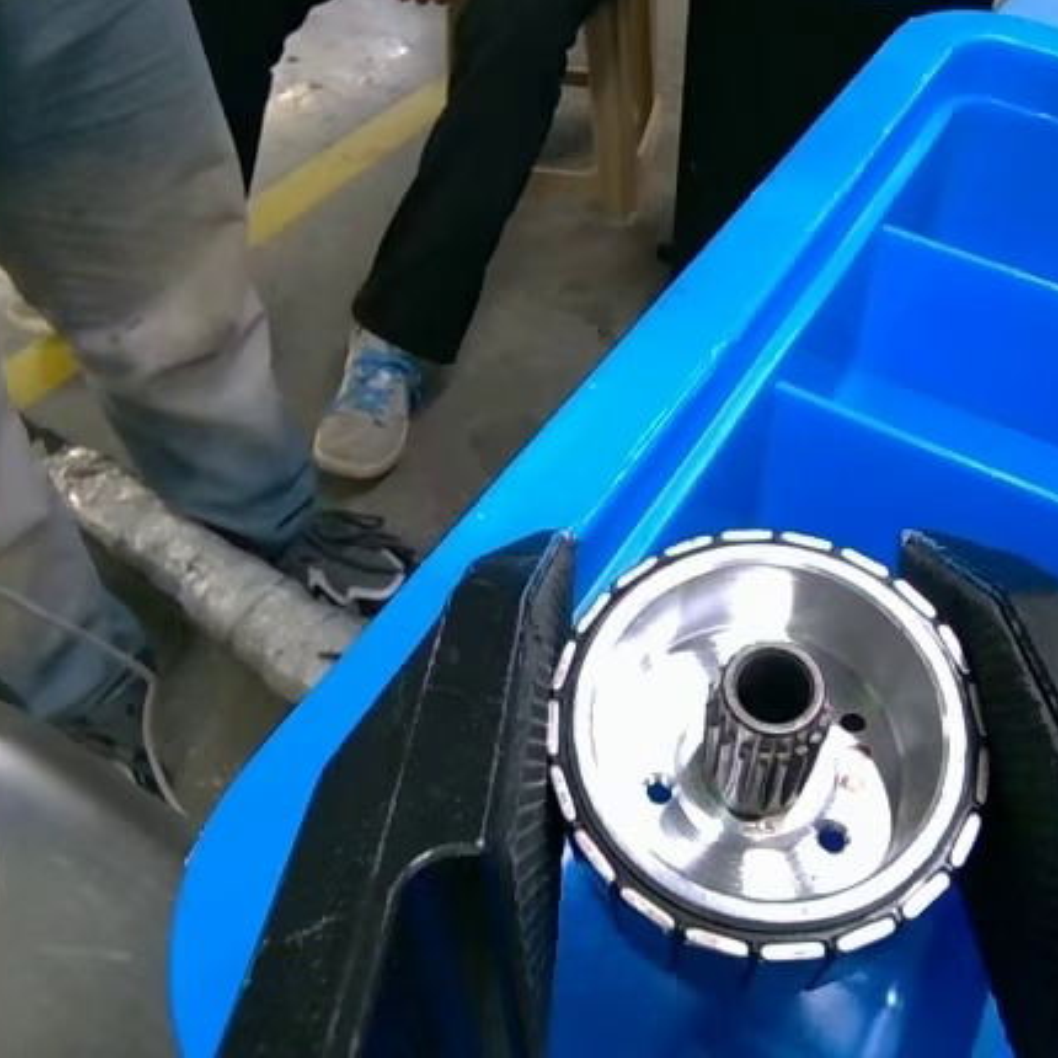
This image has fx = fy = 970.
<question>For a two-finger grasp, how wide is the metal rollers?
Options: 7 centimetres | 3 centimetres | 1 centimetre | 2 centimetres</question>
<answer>3 centimetres</answer>
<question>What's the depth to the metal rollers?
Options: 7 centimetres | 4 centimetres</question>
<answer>7 centimetres</answer>
